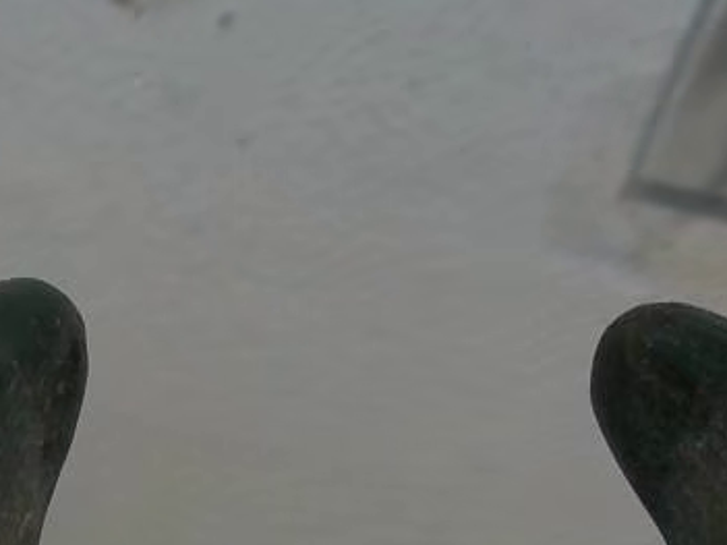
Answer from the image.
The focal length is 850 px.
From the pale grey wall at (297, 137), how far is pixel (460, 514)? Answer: Approx. 13.8 cm.
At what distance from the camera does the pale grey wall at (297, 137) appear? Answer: Approx. 21.8 cm.
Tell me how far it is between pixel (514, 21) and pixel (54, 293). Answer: Approx. 14.7 cm.
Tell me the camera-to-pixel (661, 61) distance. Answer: Approx. 21.2 cm.
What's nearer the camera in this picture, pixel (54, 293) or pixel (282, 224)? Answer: Pixel (54, 293).
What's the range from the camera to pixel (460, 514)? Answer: Approx. 27.9 cm.
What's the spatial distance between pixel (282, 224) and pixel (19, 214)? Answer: Approx. 7.3 cm.
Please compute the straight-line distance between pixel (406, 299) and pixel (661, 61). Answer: Approx. 9.0 cm.
